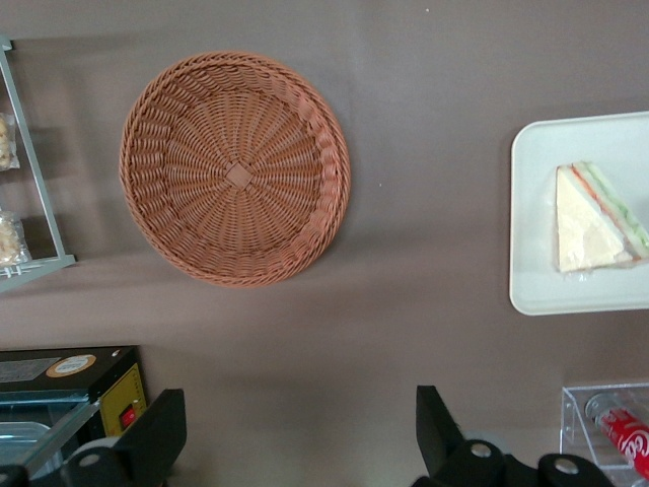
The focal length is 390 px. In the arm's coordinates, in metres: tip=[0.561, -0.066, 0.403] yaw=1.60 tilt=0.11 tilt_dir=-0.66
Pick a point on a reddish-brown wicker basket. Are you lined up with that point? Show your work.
Reddish-brown wicker basket: pixel (235, 157)
Where the gripper would land: (334, 223)
Gap right in the picture ≈ -0.135 m
Gap up in the picture ≈ 0.082 m
Picture right, in the arm's axes = (cos(yaw), sin(yaw)) = (cos(1.60), sin(1.60)) = (-0.029, 1.000)
Picture up, in the arm's axes = (-sin(yaw), cos(yaw)) = (-1.000, -0.029)
Move = gap right * picture right + gap up * picture up = -0.135 * (-0.029, 1.000) + 0.082 * (-1.000, -0.029) = (-0.078, -0.137) m
Target = tip + move = (0.561, -0.066) + (-0.078, -0.137) = (0.483, -0.203) m
Length of the move = sqrt((-0.078)^2 + (-0.137)^2) = 0.158 m
Lined up (within 0.02 m)? 0.158 >= 0.02, so no
